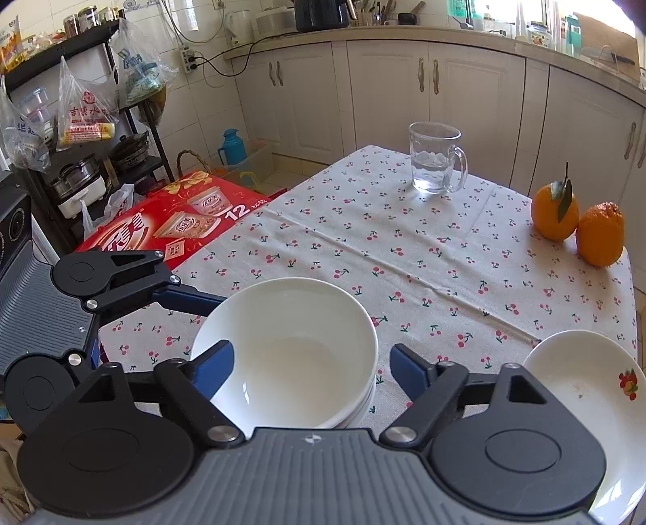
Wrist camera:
<question>Can you tell if point x=446, y=333 is more than 20 inches away from the camera? Yes or no?</question>
<answer>No</answer>
<question>What's the distance to point x=500, y=145 from the camera position? Tell me briefly.</question>
<answer>I'd say 34.6 inches.</answer>
<question>is the camera less than 30 inches away from point x=410, y=116
Yes or no?</question>
<answer>No</answer>
